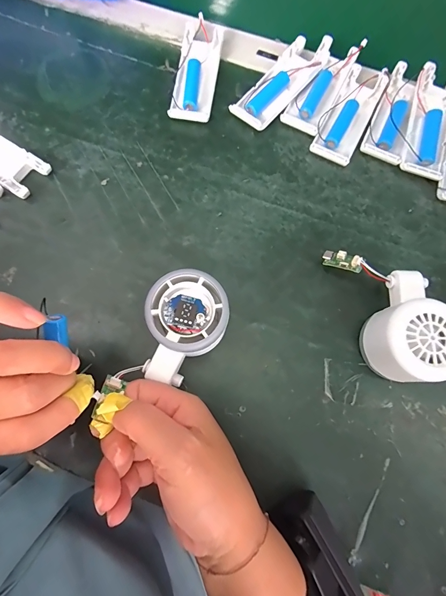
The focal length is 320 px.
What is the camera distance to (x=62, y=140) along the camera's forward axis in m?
0.31

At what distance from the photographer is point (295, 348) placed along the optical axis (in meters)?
0.27

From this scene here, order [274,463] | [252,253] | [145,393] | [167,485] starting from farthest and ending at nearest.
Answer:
[252,253] → [274,463] → [145,393] → [167,485]

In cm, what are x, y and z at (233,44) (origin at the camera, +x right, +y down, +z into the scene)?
(1.1, -26.9, 34.1)

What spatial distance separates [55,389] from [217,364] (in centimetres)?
12.4

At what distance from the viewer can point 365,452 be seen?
25.2 centimetres

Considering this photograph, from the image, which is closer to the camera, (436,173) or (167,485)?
(167,485)

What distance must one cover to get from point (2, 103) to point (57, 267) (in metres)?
0.18

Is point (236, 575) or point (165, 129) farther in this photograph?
point (165, 129)

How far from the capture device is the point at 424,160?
0.978 feet

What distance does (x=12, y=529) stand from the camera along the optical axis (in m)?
0.21

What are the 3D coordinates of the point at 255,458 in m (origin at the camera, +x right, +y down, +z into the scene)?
(0.025, 0.125, 0.250)

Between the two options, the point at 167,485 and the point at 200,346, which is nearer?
the point at 167,485

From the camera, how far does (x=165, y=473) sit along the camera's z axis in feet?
0.56

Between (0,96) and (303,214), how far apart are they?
12.59 inches

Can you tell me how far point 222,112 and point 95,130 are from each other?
0.414ft

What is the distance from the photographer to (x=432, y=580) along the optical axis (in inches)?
9.02

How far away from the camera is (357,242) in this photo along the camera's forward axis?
0.968ft

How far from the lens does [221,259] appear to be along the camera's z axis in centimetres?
29.0

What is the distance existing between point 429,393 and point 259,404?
0.14 m

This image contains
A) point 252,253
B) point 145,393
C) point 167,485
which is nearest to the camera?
point 167,485

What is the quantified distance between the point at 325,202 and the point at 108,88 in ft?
0.81

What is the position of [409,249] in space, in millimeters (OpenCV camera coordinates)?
(171, -44, 293)
